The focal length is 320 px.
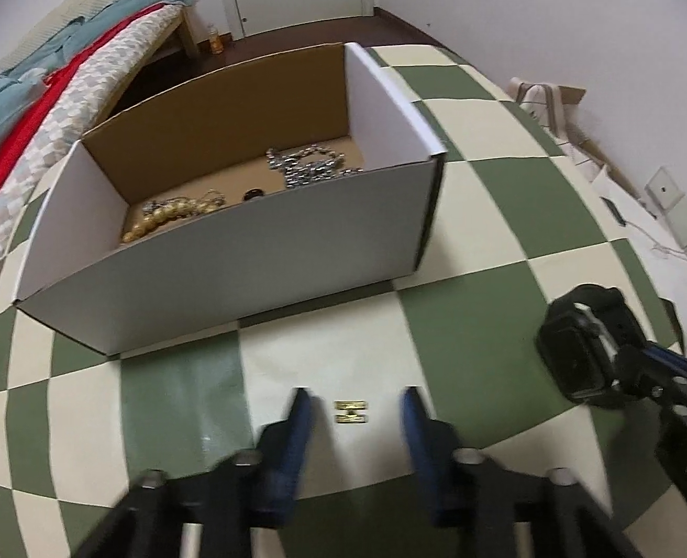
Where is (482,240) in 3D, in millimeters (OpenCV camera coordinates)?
(74, -22, 160)

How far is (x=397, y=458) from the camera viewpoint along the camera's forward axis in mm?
112

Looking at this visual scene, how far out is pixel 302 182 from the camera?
18.3 centimetres

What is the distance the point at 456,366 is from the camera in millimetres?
129

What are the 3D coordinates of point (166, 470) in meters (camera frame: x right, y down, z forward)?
(-0.084, 0.086, 0.113)

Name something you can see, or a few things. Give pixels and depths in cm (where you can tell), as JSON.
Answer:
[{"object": "silver chain", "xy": [311, 166]}, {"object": "open cardboard box", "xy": [248, 250], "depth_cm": 10.7}]

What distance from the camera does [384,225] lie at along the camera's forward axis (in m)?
0.114

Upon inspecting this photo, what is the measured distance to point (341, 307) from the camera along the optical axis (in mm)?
147

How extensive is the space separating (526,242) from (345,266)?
0.106 meters

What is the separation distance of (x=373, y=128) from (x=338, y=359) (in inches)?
4.48

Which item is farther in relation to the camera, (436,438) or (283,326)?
(283,326)

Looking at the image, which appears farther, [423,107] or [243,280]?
[423,107]

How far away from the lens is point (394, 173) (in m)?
0.093

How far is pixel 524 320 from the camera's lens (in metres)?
0.137

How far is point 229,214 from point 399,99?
77 millimetres

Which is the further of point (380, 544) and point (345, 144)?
point (345, 144)

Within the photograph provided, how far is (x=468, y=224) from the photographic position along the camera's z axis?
0.166m

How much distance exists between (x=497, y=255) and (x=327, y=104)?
136mm
